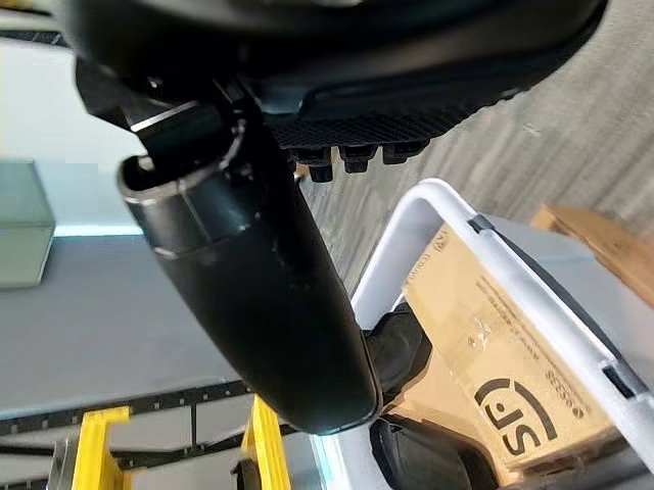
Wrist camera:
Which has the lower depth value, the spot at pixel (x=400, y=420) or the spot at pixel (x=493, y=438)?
the spot at pixel (x=493, y=438)
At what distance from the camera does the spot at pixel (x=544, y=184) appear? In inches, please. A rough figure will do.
27 inches
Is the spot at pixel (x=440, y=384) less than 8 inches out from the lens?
nope
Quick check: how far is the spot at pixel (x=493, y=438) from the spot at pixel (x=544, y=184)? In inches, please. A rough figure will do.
22 inches
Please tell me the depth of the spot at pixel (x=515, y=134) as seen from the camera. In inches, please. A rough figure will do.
29 inches
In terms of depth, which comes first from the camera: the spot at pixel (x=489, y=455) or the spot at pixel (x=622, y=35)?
the spot at pixel (x=489, y=455)
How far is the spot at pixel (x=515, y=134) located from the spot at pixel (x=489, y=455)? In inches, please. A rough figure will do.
27 inches
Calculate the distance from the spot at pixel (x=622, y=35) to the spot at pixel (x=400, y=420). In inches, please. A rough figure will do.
31 inches
